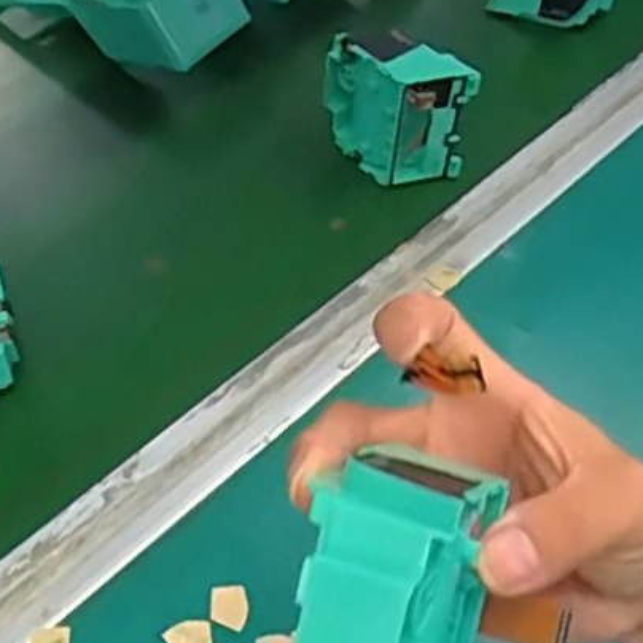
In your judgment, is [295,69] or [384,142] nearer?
[384,142]

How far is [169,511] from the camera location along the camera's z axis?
39.3cm

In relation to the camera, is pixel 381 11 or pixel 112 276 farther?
pixel 381 11

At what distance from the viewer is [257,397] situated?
1.420 ft

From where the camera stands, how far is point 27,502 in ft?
1.386

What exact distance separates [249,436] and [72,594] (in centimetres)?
10.2

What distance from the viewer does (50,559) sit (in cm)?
37.7

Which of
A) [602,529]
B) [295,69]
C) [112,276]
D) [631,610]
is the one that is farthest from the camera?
[295,69]

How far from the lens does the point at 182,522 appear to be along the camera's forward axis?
392 millimetres

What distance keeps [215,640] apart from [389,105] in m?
0.287

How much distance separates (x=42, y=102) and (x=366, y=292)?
0.847ft

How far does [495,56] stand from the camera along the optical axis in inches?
27.09

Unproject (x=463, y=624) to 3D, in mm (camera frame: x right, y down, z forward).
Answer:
(36, 78, 242)

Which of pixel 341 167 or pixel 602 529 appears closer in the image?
pixel 602 529

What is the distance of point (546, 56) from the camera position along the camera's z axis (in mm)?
673

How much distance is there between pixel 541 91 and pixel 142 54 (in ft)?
0.973

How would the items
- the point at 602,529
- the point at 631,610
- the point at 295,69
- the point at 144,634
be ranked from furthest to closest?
1. the point at 295,69
2. the point at 144,634
3. the point at 631,610
4. the point at 602,529

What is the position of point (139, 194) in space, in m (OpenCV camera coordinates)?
(-0.104, -0.072, 0.530)

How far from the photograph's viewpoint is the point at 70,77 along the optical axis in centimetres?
60.0

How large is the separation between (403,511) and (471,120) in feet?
1.850

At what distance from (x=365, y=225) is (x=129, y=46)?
0.620 feet

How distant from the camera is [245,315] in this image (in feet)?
1.613

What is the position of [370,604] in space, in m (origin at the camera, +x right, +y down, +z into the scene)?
(0.010, 0.059, 0.195)
